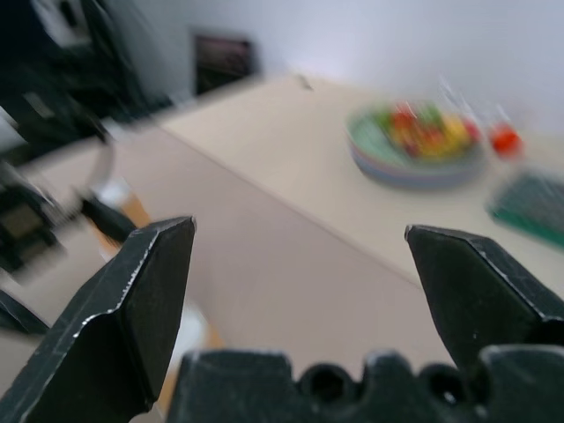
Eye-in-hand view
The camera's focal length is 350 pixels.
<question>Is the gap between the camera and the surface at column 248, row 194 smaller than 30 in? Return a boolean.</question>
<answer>true</answer>
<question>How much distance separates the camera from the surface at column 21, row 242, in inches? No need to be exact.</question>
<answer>9 in</answer>
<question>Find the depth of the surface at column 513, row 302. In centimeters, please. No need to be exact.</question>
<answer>6 cm</answer>
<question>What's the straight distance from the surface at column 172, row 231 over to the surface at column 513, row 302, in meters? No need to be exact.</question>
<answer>0.07 m</answer>
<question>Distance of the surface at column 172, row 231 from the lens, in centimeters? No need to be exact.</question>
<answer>8 cm</answer>
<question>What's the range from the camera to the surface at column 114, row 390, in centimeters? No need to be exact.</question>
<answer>6 cm</answer>
